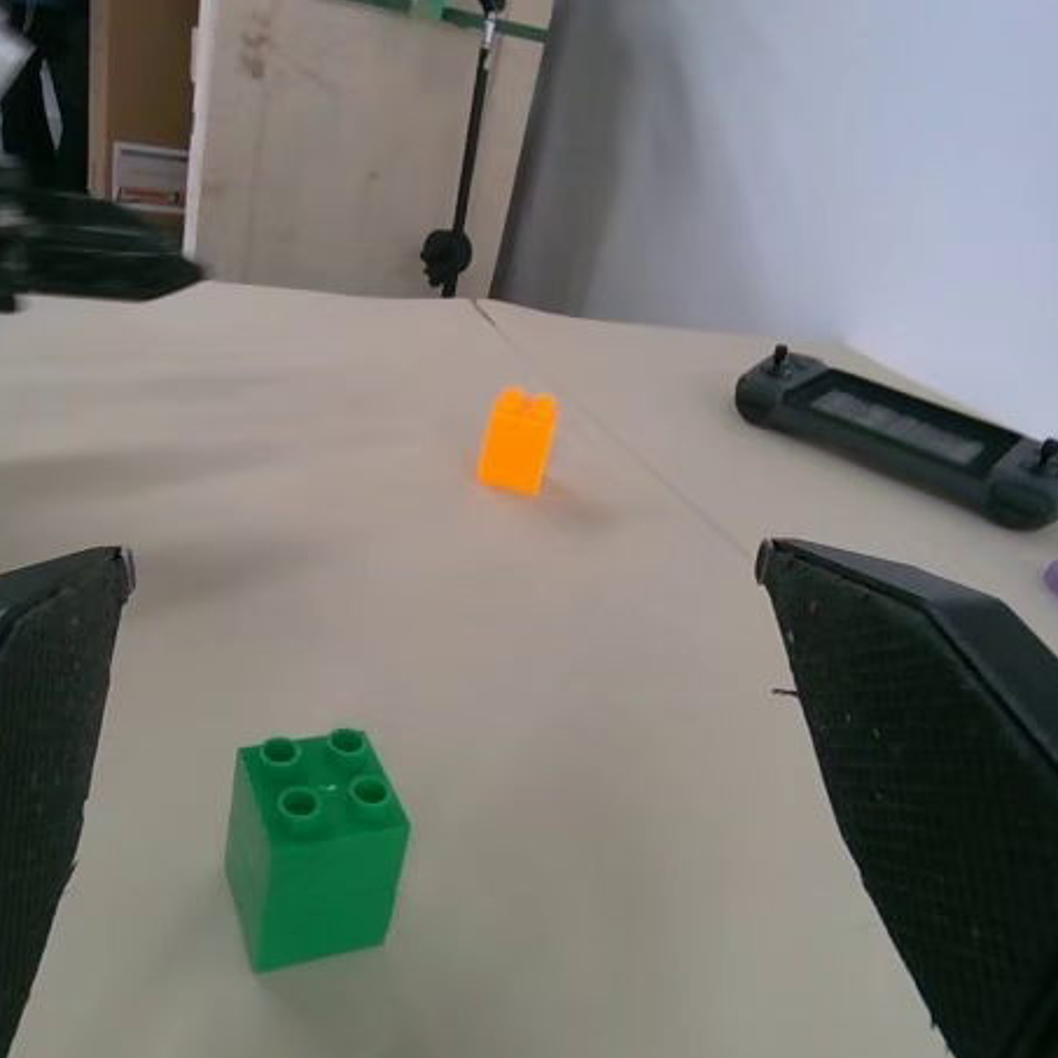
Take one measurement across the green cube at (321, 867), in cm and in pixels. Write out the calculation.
Actual size ≈ 5.1 cm
Edges: (292, 738), (342, 954)
Apparent size = sqrt((342 - 292)^2 + (954 - 738)^2) = 222 px
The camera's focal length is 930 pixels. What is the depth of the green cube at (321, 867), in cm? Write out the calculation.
Depth = focal length * actual size / apparent size = 930 * 5.1 / 222 = 21.4 cm
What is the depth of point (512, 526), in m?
0.423
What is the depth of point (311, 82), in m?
1.108
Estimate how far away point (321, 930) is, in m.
0.207
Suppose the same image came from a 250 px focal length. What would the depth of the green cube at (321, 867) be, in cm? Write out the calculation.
Depth = focal length * actual size / apparent size = 250 * 5.1 / 222 = 5.7 cm
